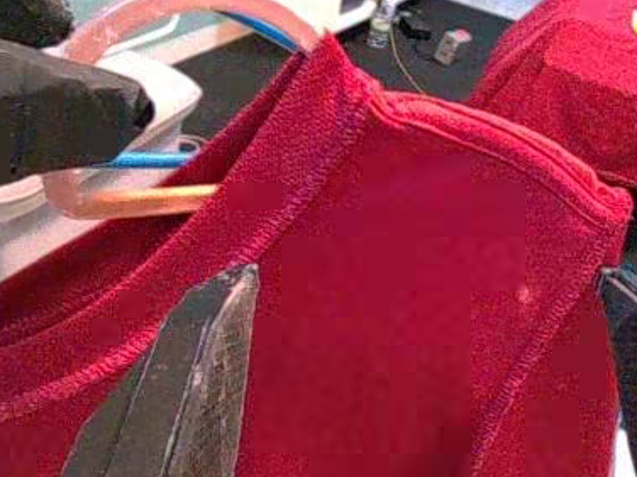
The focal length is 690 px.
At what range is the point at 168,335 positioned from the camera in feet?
0.291

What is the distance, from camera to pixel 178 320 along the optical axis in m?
0.091

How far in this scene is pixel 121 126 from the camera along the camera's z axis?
14.0 cm

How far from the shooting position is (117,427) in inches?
3.06

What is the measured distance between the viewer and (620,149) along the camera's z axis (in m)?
1.135
